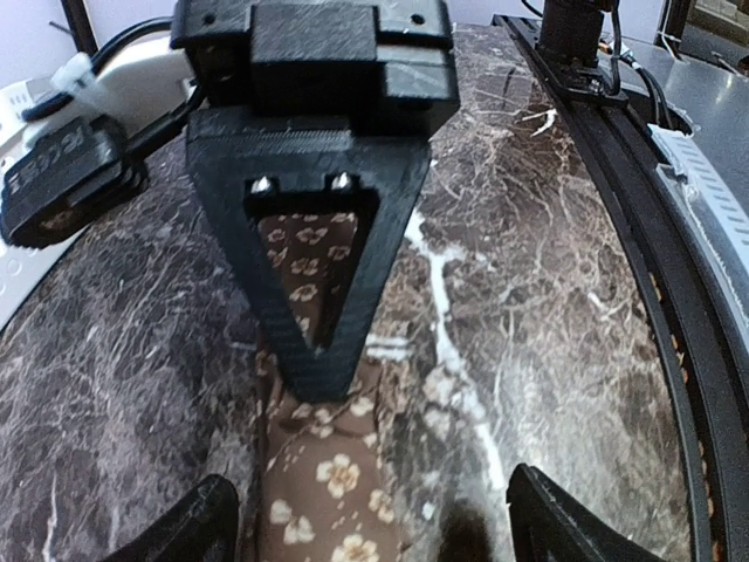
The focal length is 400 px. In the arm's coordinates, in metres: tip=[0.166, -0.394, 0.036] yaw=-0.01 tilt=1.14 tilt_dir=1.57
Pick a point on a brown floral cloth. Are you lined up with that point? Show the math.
Brown floral cloth: at (329, 486)
Spot straight below the gripper: (374, 500)
Offset right in the image ~ -0.012 m
Offset up in the image ~ 0.003 m
Image right, in the arm's axes = (cos(yaw), sin(yaw)) = (cos(-0.01), sin(-0.01)) = (1.000, -0.010)
Image up, in the arm's axes = (-sin(yaw), cos(yaw)) = (0.010, 1.000)
Move = offset right * image right + offset up * image up = -0.012 * (1.000, -0.010) + 0.003 * (0.010, 1.000) = (-0.012, 0.003) m
Target = tip + move = (0.166, -0.394) + (-0.012, 0.003) = (0.154, -0.391) m
Distance to move = sqrt((-0.012)**2 + 0.003**2) = 0.012 m
Lined up (within 0.02 m)? 0.012 < 0.02, so yes
